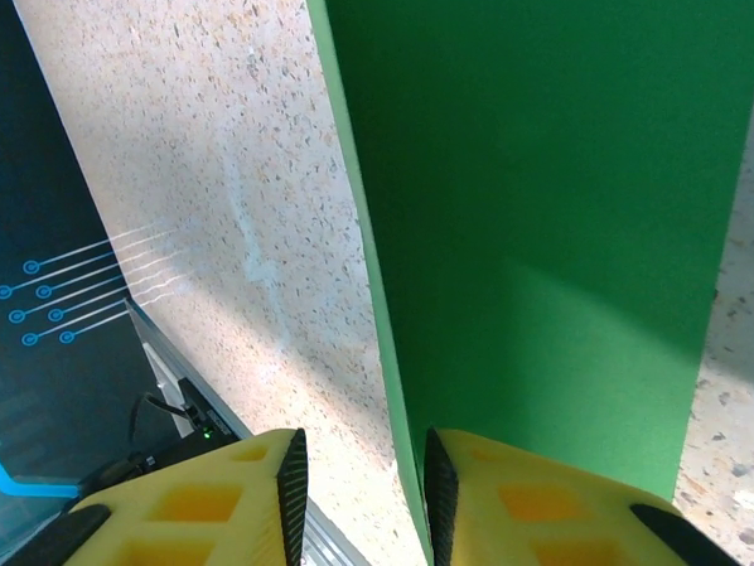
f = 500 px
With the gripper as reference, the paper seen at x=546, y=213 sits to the right.
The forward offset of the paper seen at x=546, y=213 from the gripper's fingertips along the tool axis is 28 millimetres.
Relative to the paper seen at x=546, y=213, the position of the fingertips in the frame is lower.
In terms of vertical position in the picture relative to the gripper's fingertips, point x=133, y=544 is further down.
